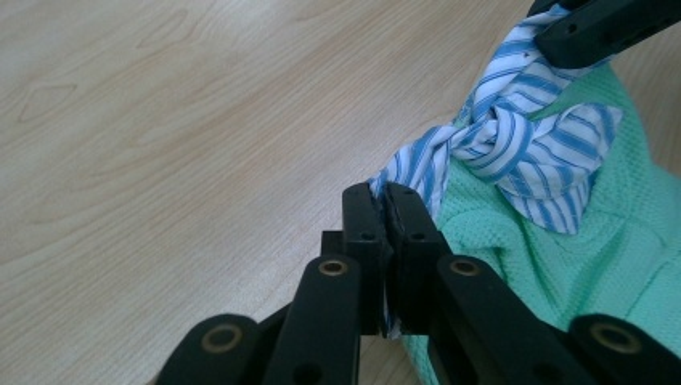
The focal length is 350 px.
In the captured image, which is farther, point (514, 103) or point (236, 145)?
point (236, 145)

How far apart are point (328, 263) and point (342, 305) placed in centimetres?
1.4

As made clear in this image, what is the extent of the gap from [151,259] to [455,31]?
0.688 feet

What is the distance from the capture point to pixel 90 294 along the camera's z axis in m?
0.148

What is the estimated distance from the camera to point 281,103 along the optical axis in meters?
0.187

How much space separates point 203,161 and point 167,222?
1.32 inches

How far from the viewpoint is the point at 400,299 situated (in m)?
0.077

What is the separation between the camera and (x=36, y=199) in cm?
16.0

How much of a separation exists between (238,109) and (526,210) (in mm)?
149

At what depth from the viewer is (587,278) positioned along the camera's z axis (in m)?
0.162

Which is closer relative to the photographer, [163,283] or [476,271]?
[476,271]

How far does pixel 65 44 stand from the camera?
190mm

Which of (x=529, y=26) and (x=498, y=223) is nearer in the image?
(x=529, y=26)

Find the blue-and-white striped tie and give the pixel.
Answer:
[514, 140]

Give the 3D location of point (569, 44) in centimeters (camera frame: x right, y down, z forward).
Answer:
(7.6, -5.0, 11.5)

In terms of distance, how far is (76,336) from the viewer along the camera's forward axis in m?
0.142

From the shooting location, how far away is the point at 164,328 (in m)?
0.145

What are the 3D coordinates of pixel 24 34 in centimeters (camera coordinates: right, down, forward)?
(-17.3, -8.7, 19.0)
